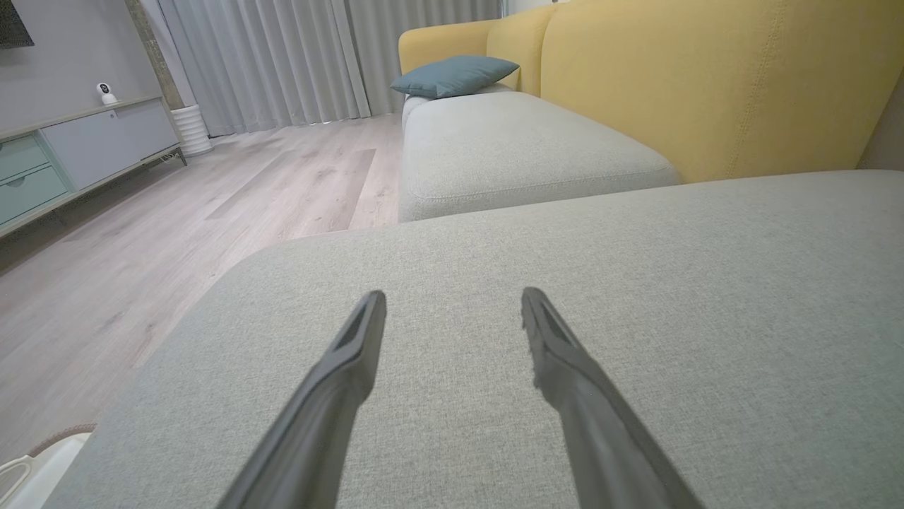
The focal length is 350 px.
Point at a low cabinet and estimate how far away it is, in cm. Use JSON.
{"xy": [71, 151], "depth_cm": 166.1}
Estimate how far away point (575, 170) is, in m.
0.66
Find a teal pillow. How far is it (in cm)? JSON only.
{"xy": [455, 73], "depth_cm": 157.4}
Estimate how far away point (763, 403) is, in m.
0.20
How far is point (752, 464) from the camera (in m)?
0.18
